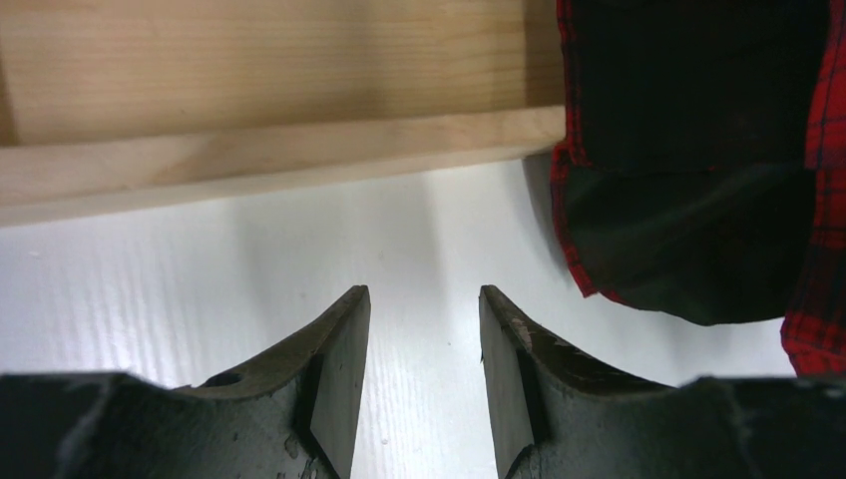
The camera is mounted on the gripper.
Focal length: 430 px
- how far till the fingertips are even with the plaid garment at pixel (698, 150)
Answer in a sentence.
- Ignoring sideways offset, the plaid garment at pixel (698, 150) is ahead of the fingertips along the tool axis by 8 centimeters.
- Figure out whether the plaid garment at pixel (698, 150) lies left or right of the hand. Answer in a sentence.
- The side of the gripper that the plaid garment at pixel (698, 150) is on is the right.
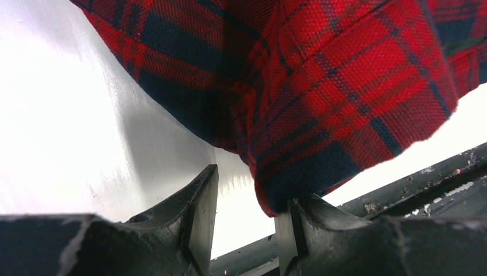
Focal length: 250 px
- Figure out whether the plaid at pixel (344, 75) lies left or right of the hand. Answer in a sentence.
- The side of the gripper that the plaid at pixel (344, 75) is on is the right.
